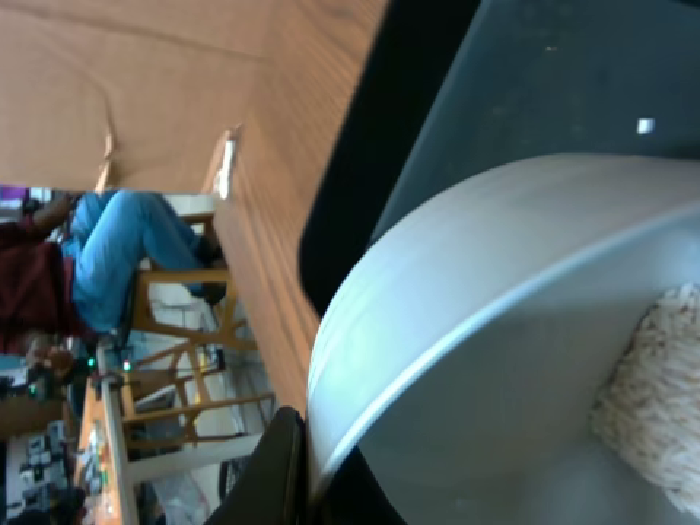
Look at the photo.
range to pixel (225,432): 263.8 centimeters
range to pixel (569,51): 17.7 centimeters
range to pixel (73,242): 148.6 centimeters
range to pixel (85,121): 36.1 centimeters
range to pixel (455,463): 13.6 centimeters
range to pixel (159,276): 157.9 centimeters
